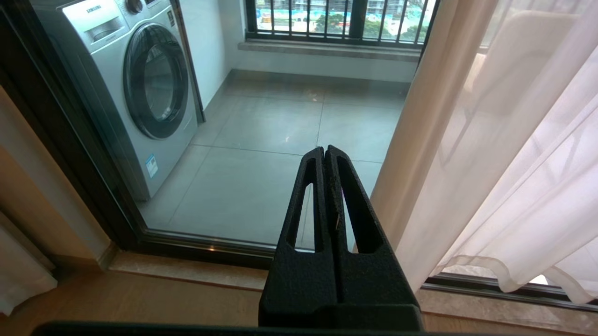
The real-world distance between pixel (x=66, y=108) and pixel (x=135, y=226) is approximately 51.3 cm.
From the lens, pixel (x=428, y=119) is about 45.0 cm away.
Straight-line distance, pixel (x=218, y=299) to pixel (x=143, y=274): 31.8 cm.
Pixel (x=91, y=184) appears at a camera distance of 93.1 cm.
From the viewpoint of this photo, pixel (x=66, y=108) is 75.8 cm away.
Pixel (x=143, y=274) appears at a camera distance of 114.6 cm.
